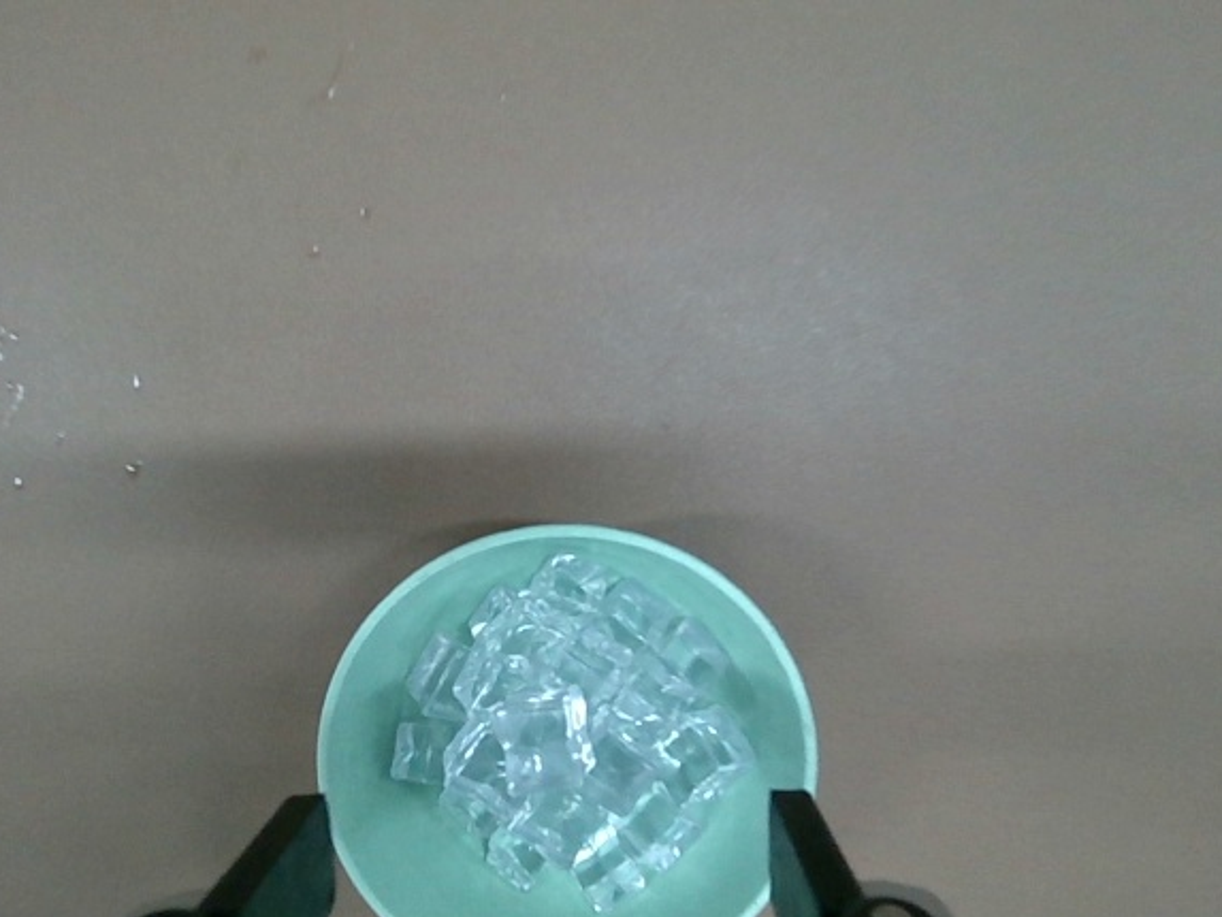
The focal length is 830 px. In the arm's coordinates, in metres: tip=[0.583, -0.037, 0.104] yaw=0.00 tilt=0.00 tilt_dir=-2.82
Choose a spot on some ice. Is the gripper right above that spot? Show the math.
Ice: pixel (568, 726)
Where the gripper would land: (566, 681)
Error right in the image ≈ 0.000 m
Error up in the image ≈ -0.014 m
Image right, in the arm's axes = (cos(yaw), sin(yaw)) = (cos(0.00), sin(0.00)) = (1.000, 0.000)
Image up, in the arm's axes = (-sin(yaw), cos(yaw)) = (0.000, 1.000)
Move = error right * image right + error up * image up = 0.000 * (1.000, 0.000) + (-0.014) * (0.000, 1.000) = (0.000, -0.014) m
Goal = tip + move = (0.583, -0.037) + (0.000, -0.014) = (0.583, -0.051) m
Length of the move = sqrt(0.000^2 + (-0.014)^2) = 0.014 m
Lined up (within 0.02 m)? 0.014 < 0.02, so yes
